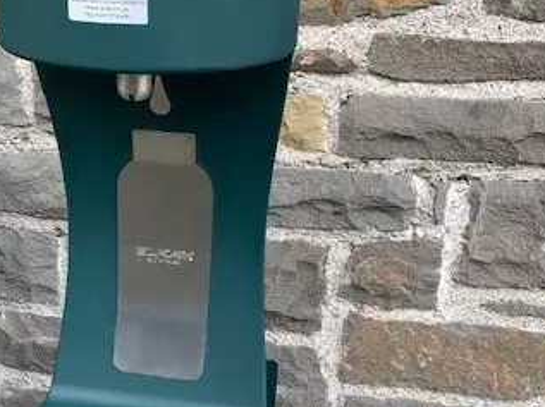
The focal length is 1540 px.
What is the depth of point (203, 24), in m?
1.765
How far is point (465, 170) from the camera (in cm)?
229.1
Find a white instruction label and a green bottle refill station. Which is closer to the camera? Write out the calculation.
White instruction label: at (107, 7), depth ≈ 175.5 cm
Green bottle refill station: at (157, 282), depth ≈ 220.0 cm
Comparison: 175.5 < 220.0
Closer to the camera: white instruction label
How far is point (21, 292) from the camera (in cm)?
253.0
